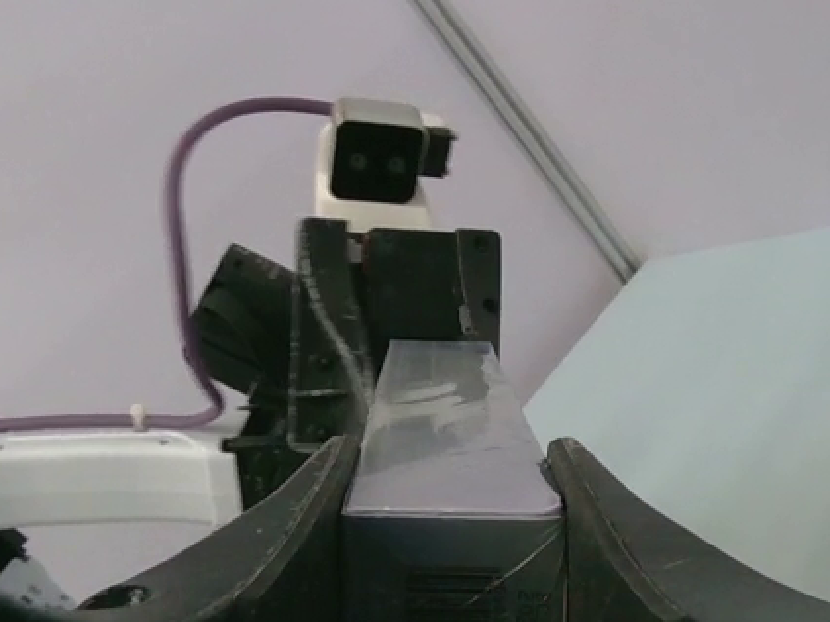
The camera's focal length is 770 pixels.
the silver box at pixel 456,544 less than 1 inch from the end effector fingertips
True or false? False
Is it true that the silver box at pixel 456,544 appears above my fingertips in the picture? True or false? False
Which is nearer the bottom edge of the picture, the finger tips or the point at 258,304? The finger tips
